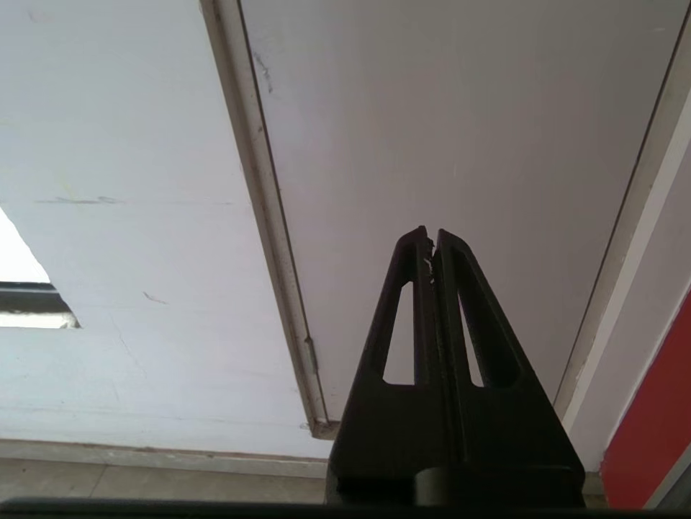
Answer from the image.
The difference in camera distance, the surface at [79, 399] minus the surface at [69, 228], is 341 millimetres.
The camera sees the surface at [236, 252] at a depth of 760 millimetres.
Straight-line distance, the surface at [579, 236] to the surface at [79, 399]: 1116 millimetres.
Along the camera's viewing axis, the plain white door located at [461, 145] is 623 millimetres out.
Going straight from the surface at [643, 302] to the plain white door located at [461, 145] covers 395 millimetres.
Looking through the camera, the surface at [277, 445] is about 1143 millimetres away.
